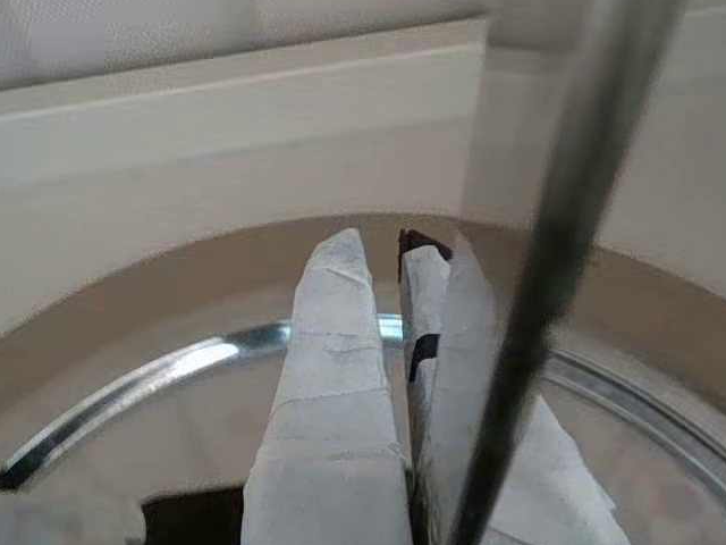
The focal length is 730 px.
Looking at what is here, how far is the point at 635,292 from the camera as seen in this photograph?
215 mm

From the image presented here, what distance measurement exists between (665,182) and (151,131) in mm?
174

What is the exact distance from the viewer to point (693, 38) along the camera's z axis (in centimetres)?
27.0

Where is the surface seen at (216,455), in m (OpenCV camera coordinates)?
(-0.038, 0.047, 0.186)

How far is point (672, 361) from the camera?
20.0 cm

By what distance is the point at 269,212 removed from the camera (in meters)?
0.242

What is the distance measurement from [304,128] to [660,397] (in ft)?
0.479

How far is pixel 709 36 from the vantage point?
0.882ft

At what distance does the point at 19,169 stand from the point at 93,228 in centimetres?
3.9

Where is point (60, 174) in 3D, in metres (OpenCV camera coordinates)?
(-0.108, -0.035, 0.254)

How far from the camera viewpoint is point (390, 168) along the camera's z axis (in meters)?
0.253

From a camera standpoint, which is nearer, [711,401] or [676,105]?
[711,401]

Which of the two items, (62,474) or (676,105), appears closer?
(62,474)

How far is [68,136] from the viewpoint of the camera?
0.812ft

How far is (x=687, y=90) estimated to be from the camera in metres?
0.270

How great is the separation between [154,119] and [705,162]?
187 millimetres
